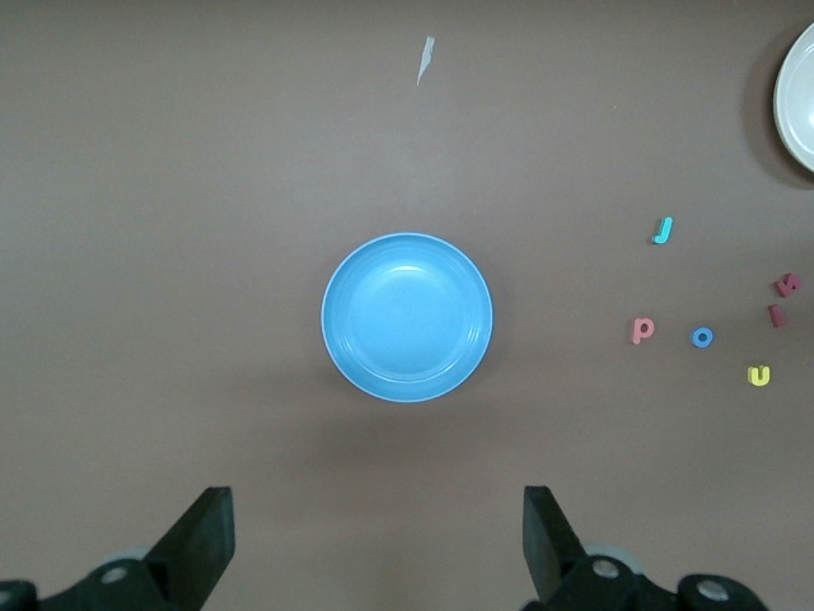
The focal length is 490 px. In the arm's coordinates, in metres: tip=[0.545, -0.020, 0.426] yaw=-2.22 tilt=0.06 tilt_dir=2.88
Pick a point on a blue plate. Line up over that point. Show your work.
Blue plate: pixel (405, 304)
Where the gripper would land: (393, 311)
Gap right in the image ≈ 0.014 m
Gap up in the image ≈ 0.007 m
Image right, in the arm's axes = (cos(yaw), sin(yaw)) = (cos(-2.22), sin(-2.22)) = (-0.605, -0.797)
Image up, in the arm's axes = (-sin(yaw), cos(yaw)) = (0.797, -0.605)
Move = gap right · image right + gap up · image up = 0.014 · (-0.605, -0.797) + 0.007 · (0.797, -0.605) = (-0.003, -0.015) m
Target = tip + move = (0.545, -0.020) + (-0.003, -0.015) = (0.542, -0.035) m
Distance to move = √((-0.003)² + (-0.015)²) = 0.015 m
Lined up before the move (within 0.02 m)? 0.015 < 0.02, so yes
